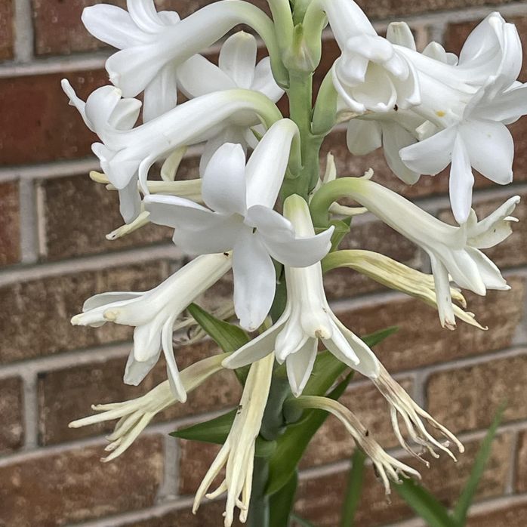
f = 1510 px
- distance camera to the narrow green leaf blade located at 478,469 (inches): 27.4
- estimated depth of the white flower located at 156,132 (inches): 19.4
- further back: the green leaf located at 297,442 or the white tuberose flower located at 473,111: green leaf
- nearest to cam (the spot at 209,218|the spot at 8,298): spot at 209,218
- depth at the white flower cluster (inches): 19.3
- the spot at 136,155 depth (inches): 19.3
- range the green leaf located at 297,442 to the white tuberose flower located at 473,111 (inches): 6.1
